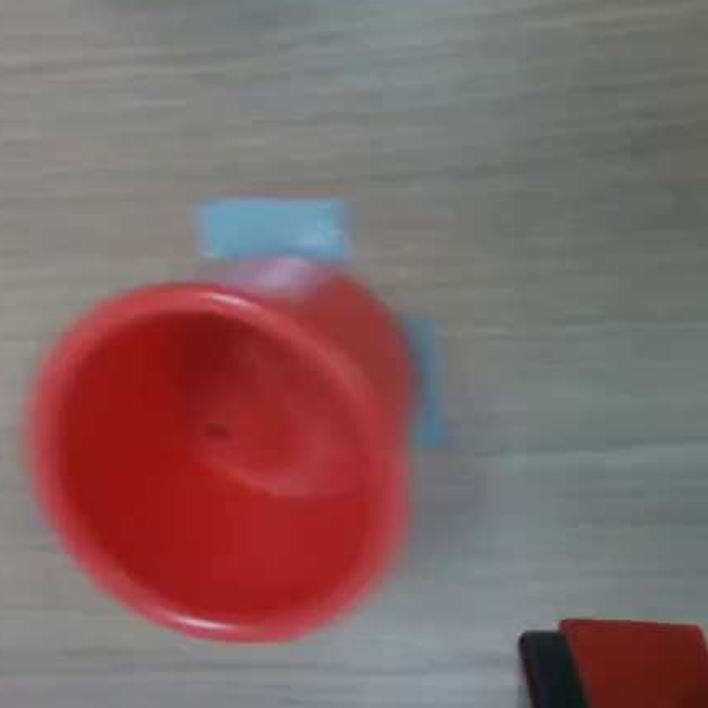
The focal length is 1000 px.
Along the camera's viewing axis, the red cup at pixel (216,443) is 32.2 cm out.
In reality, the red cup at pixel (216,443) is 9.6 cm wide.
